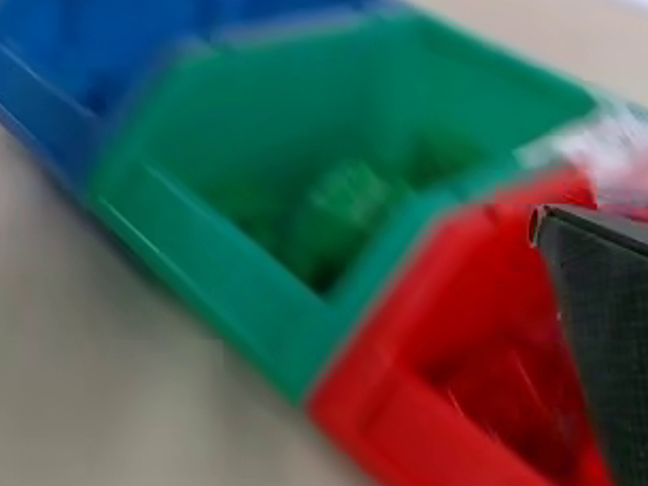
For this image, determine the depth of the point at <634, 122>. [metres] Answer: It's about 0.315m away.
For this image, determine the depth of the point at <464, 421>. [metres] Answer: It's about 0.228m away.
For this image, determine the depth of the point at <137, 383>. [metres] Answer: It's about 0.267m away.
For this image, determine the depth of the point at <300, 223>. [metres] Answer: It's about 0.295m away.
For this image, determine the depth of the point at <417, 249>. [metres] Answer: It's about 0.237m away.
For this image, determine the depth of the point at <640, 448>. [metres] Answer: It's about 0.086m away.
